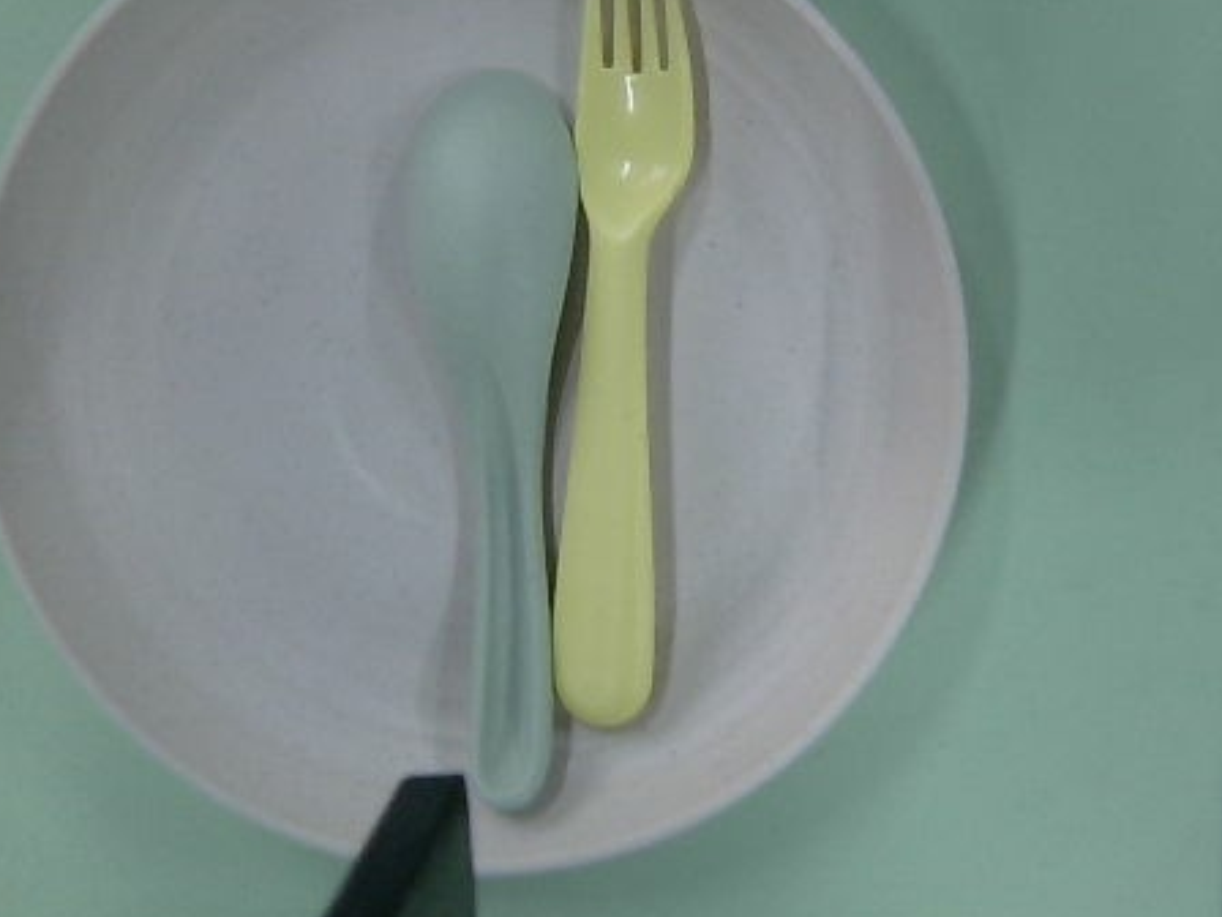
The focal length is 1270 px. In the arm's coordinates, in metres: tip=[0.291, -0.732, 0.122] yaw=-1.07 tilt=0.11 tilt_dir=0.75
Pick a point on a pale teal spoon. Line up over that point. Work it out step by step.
Pale teal spoon: pixel (489, 176)
Spot straight below the gripper: (822, 609)
Offset right in the picture ≈ -0.068 m
Offset up in the picture ≈ 0.094 m
Picture right, in the arm's axes = (cos(yaw), sin(yaw)) = (cos(-1.07), sin(-1.07)) = (0.480, -0.877)
Picture up, in the arm's axes = (-sin(yaw), cos(yaw)) = (0.877, 0.480)
Move = offset right × picture right + offset up × picture up = -0.068 × (0.480, -0.877) + 0.094 × (0.877, 0.480) = (0.050, 0.105) m
Goal = tip + move = (0.291, -0.732) + (0.050, 0.105) = (0.341, -0.627) m
Length of the move = √(0.050² + 0.105²) = 0.116 m
Lined up already (within 0.02 m)? 0.116 ≥ 0.02, so no
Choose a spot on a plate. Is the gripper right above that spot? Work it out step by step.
Plate: pixel (211, 435)
Spot straight below the gripper: (822, 609)
Offset right in the picture ≈ -0.133 m
Offset up in the picture ≈ 0.041 m
Picture right, in the arm's axes = (cos(yaw), sin(yaw)) = (cos(-1.07), sin(-1.07)) = (0.480, -0.877)
Picture up, in the arm's axes = (-sin(yaw), cos(yaw)) = (0.877, 0.480)
Move = offset right × picture right + offset up × picture up = -0.133 × (0.480, -0.877) + 0.041 × (0.877, 0.480) = (-0.028, 0.136) m
Goal = tip + move = (0.291, -0.732) + (-0.028, 0.136) = (0.263, -0.596) m
Length of the move = √((-0.028)² + 0.136²) = 0.139 m
Lined up (within 0.02 m)? 0.139 ≥ 0.02, so no
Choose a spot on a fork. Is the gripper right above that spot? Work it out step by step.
Fork: pixel (636, 64)
Spot straight below the gripper: (822, 609)
Offset right in the picture ≈ -0.036 m
Offset up in the picture ≈ 0.116 m
Picture right, in the arm's axes = (cos(yaw), sin(yaw)) = (cos(-1.07), sin(-1.07)) = (0.480, -0.877)
Picture up, in the arm's axes = (-sin(yaw), cos(yaw)) = (0.877, 0.480)
Move = offset right × picture right + offset up × picture up = -0.036 × (0.480, -0.877) + 0.116 × (0.877, 0.480) = (0.084, 0.087) m
Goal = tip + move = (0.291, -0.732) + (0.084, 0.087) = (0.375, -0.645) m
Length of the move = √(0.084² + 0.087²) = 0.121 m
Lined up (within 0.02 m)? 0.121 ≥ 0.02, so no
